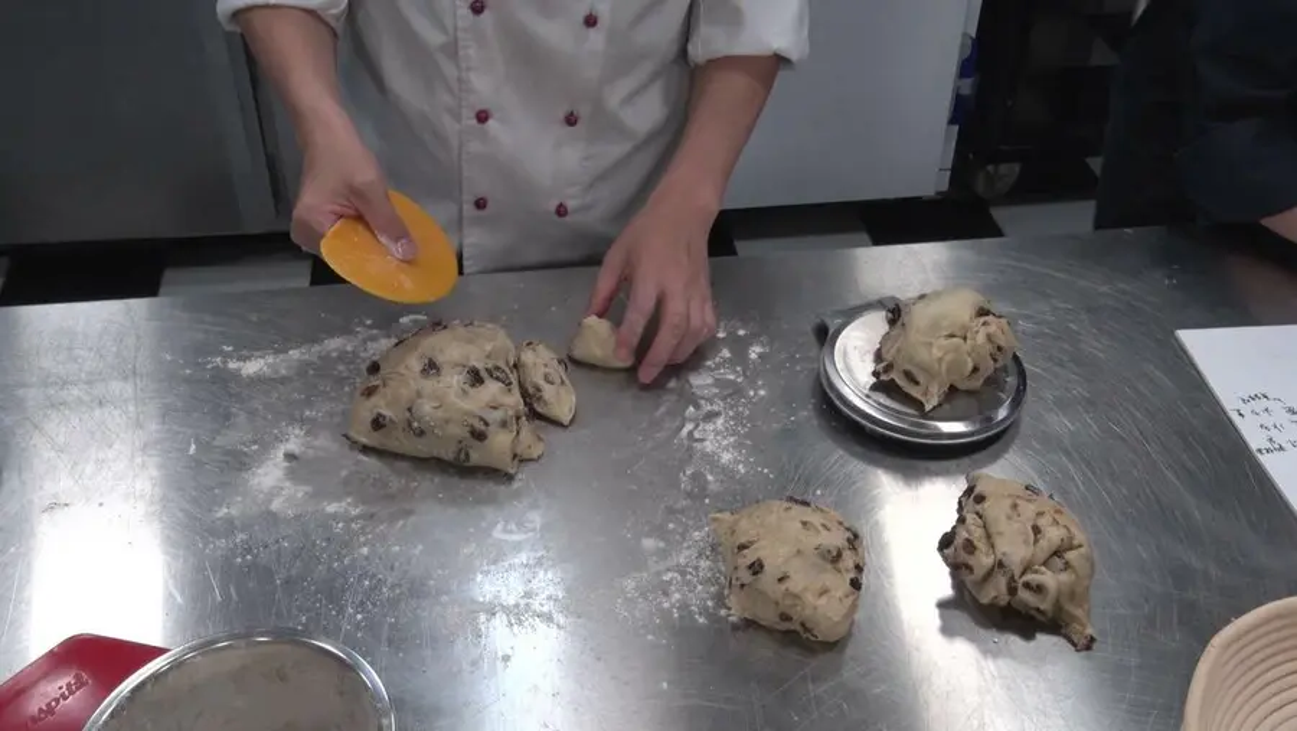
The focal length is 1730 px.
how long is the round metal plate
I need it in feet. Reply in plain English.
0.6 feet end to end.

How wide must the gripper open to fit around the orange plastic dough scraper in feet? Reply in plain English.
About 0.4 feet across.

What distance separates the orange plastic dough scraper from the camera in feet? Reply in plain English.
Depth: 5.2 feet.

